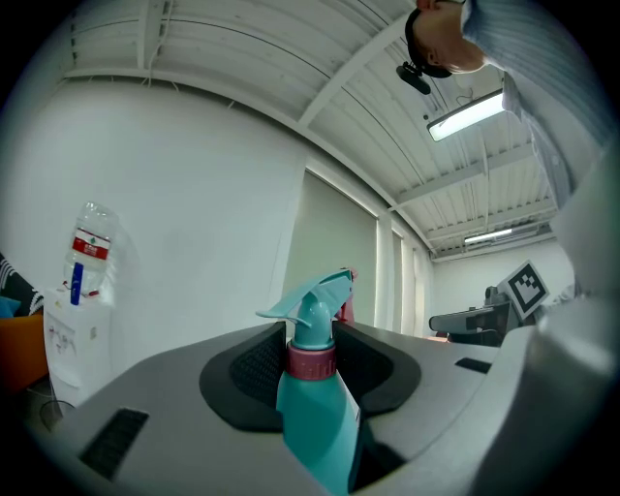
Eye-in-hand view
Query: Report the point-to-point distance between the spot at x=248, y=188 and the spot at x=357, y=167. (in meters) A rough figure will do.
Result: 1.4 meters
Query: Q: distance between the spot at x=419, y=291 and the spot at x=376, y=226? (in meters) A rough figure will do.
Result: 2.1 meters
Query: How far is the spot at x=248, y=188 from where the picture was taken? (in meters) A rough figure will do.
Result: 1.0 meters
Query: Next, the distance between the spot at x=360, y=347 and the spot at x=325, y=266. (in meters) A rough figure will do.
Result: 1.5 meters
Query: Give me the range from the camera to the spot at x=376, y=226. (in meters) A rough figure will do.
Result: 2.4 meters
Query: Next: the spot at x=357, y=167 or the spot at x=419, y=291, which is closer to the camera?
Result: The spot at x=357, y=167
